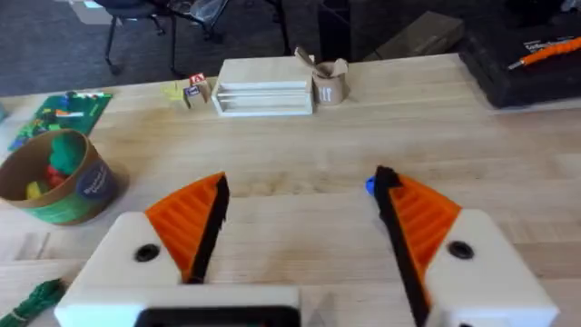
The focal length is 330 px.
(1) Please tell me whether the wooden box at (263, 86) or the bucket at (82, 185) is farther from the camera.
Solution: wooden box
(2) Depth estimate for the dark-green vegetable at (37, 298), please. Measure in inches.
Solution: 17.8
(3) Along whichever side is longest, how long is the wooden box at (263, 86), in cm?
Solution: 19.5
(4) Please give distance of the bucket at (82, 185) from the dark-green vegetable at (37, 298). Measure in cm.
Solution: 16.0
